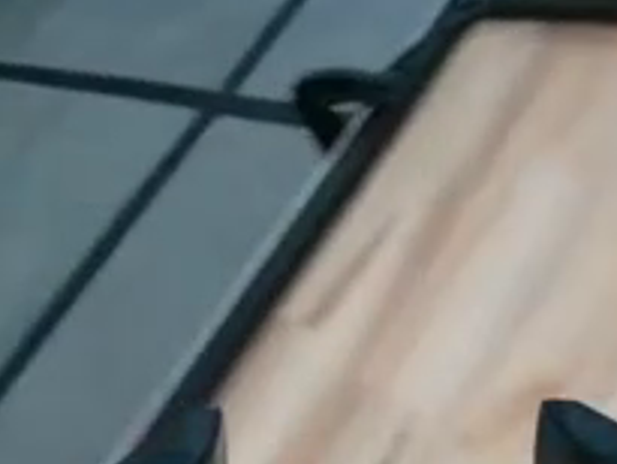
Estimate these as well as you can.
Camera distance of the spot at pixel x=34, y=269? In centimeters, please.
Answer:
240 cm.
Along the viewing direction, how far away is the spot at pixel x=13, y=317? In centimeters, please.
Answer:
231 cm.
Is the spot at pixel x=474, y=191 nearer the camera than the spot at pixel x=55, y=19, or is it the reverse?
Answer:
The spot at pixel x=474, y=191.
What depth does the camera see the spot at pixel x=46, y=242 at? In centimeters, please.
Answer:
245 cm.
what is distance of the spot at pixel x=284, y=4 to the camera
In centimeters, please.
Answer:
270 cm.
